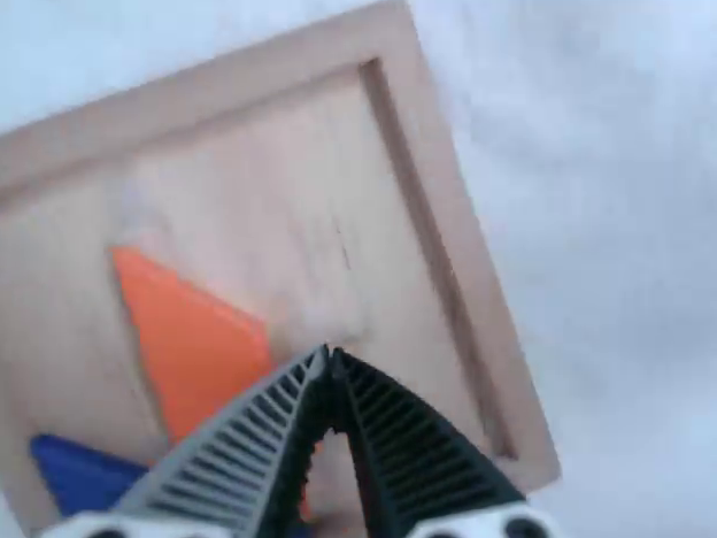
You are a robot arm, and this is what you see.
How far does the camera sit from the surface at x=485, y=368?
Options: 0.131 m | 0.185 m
0.131 m
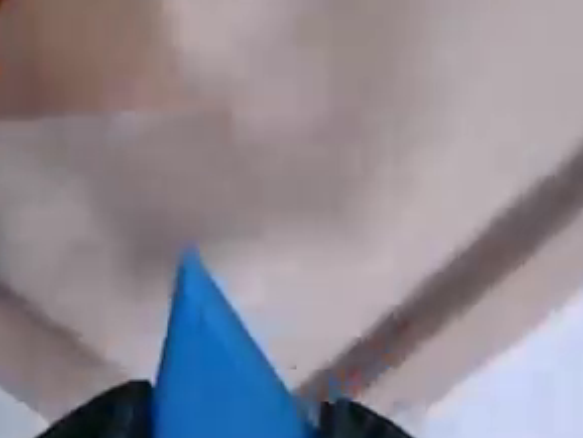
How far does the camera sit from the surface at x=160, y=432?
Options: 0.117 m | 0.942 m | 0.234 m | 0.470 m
0.117 m
